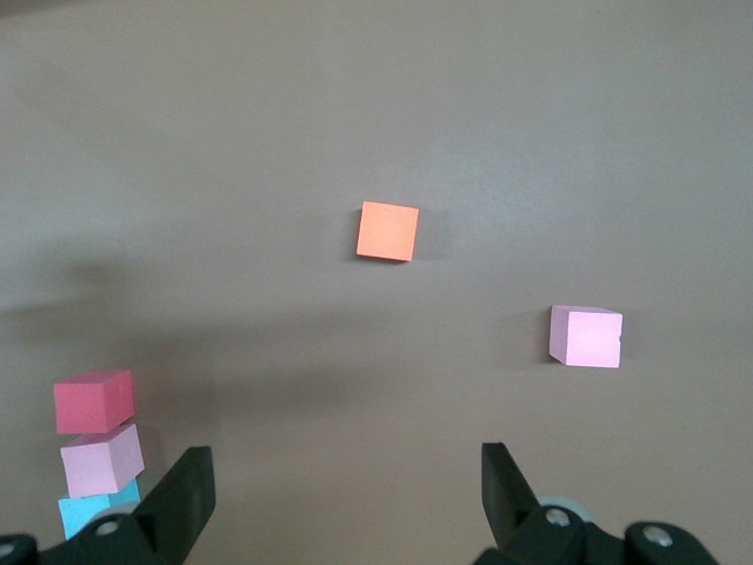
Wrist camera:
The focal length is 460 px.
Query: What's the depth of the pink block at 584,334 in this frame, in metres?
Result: 0.506 metres
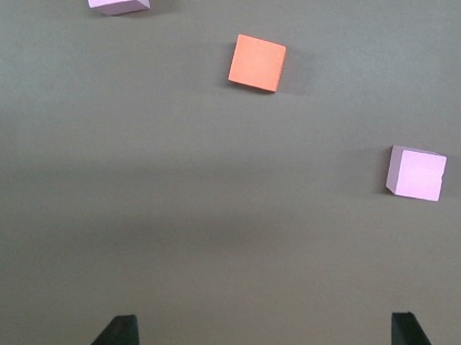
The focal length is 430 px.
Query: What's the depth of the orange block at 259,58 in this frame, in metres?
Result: 0.548 metres
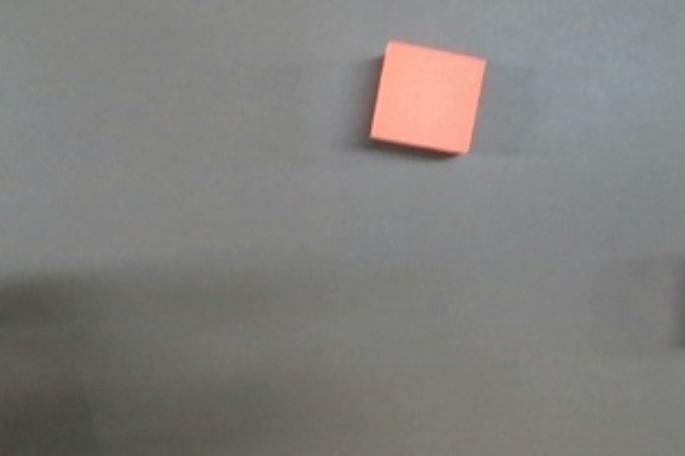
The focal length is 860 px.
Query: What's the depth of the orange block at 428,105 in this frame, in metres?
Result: 0.535 metres
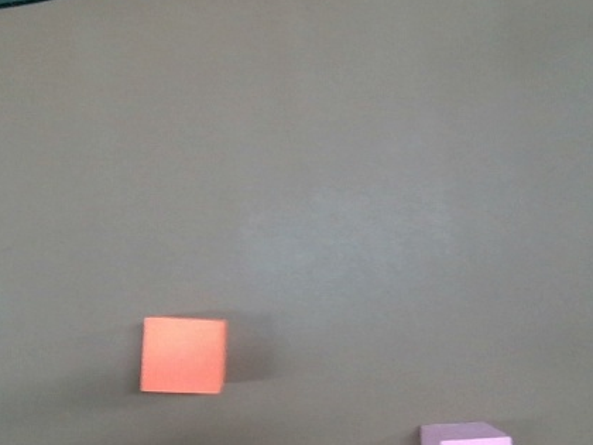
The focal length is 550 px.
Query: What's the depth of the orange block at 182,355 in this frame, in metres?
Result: 0.438 metres
